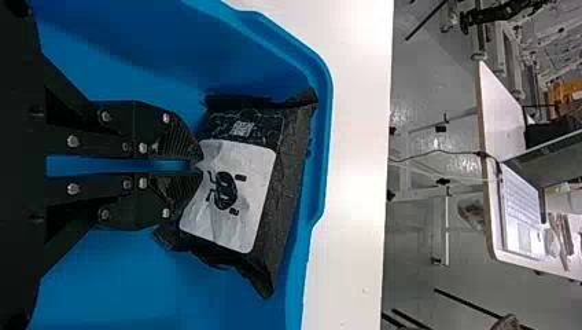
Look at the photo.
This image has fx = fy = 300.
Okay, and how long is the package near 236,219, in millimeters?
Roughly 114 mm at its longest.
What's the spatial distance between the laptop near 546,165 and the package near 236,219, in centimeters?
Looks like 103.9 cm.
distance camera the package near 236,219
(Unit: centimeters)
17.7 cm, roughly.
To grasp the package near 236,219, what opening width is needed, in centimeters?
I'd put it at 6.4 cm.
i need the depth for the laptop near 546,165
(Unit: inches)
About 34.2 in from the camera.
